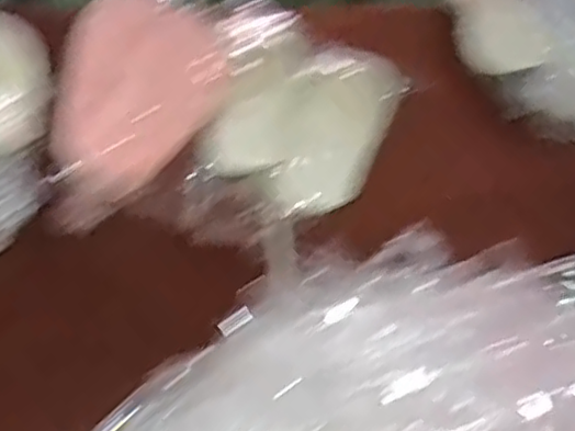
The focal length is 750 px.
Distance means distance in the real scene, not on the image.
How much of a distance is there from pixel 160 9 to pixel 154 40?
37mm

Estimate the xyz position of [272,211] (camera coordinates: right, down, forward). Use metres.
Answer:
(-0.015, -0.005, 0.773)

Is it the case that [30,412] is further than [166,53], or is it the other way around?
[166,53]

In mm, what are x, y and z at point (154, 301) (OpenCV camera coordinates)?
(-129, 83, 726)

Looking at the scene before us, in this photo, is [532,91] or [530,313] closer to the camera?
[530,313]

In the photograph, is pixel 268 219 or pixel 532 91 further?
pixel 532 91

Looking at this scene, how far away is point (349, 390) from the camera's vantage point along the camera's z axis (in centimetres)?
56.3

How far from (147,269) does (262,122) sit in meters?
0.215

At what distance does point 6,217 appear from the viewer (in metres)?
0.668

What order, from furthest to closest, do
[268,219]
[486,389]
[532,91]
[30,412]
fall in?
[532,91] > [268,219] > [30,412] > [486,389]

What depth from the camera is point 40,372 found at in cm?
70.1

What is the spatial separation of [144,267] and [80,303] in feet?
0.227

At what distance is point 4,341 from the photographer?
0.698 m

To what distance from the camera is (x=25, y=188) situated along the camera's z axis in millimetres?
688

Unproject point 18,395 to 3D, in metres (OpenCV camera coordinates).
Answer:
(-0.248, 0.165, 0.689)

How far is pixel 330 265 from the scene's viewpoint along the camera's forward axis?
0.682 m

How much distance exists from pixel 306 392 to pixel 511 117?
0.460 metres

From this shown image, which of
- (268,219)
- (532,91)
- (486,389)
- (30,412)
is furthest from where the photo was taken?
(532,91)

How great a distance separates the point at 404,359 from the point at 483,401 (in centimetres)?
6.5

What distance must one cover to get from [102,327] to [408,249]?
0.993 feet

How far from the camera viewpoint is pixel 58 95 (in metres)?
0.836

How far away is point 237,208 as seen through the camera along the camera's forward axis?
0.772 meters

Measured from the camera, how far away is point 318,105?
842 mm
